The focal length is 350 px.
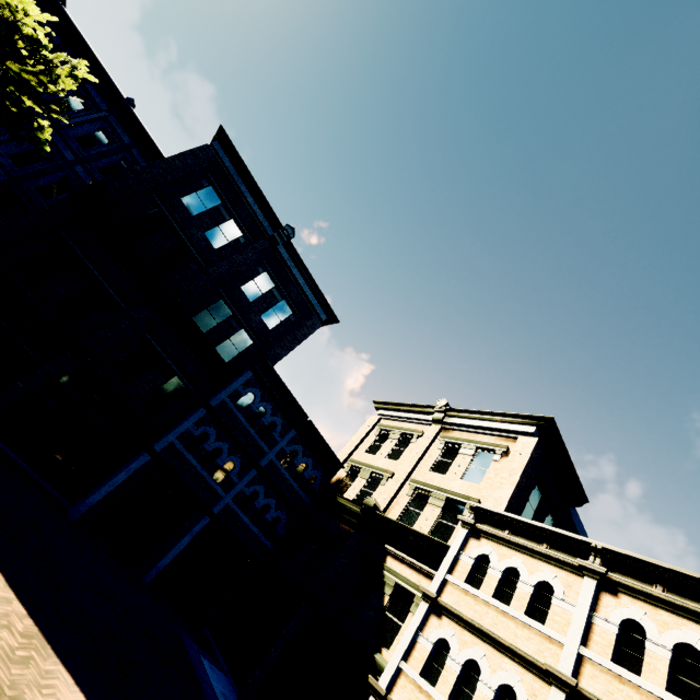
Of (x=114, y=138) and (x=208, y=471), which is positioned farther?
(x=114, y=138)

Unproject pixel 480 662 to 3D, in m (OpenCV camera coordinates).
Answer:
(3.53, 8.43, 9.45)

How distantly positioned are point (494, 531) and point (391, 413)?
11130 mm

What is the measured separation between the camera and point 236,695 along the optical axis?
497 inches

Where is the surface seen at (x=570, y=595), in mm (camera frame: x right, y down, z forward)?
(6090, 6785, 9672)

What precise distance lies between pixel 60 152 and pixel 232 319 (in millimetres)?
11682

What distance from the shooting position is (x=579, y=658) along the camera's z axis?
8.54 m

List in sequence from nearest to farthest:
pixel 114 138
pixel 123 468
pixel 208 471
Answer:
1. pixel 123 468
2. pixel 208 471
3. pixel 114 138

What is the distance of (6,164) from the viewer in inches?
639

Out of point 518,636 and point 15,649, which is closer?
point 15,649

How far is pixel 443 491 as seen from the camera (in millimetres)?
15555

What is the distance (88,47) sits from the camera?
1778 centimetres

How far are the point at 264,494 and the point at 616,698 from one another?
14343 mm

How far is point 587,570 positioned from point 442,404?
418 inches

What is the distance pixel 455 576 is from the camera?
11.7 metres

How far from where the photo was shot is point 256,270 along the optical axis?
62.3ft

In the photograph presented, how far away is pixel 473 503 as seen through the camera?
1319 cm

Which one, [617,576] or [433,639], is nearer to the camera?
[617,576]

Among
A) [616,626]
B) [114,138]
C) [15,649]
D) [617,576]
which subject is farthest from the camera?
[114,138]

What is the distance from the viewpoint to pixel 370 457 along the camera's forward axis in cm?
2045

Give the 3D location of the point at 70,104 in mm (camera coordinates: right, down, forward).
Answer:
(-14235, -12508, 17828)

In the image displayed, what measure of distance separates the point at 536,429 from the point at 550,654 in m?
8.62

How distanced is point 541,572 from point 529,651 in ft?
6.84
